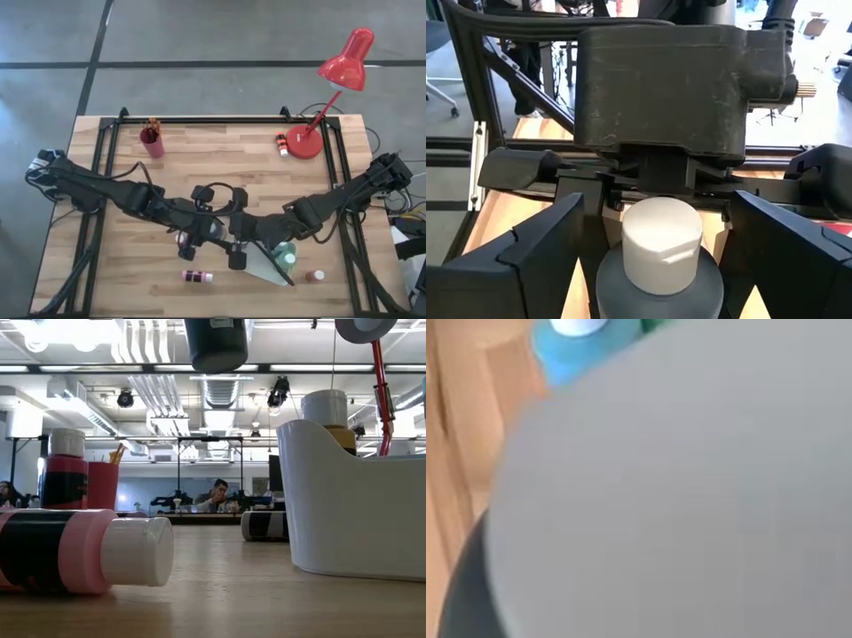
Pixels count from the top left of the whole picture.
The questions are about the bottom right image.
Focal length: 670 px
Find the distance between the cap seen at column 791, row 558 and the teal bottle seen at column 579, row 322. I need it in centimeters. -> 24.2 centimeters
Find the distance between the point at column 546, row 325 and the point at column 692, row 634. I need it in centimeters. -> 26.0 centimeters
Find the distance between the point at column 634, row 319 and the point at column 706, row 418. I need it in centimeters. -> 26.1 centimeters
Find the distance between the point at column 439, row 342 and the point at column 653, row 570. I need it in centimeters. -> 52.1 centimeters
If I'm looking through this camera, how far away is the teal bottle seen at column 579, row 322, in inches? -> 11.0 inches
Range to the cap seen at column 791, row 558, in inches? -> 2.0 inches
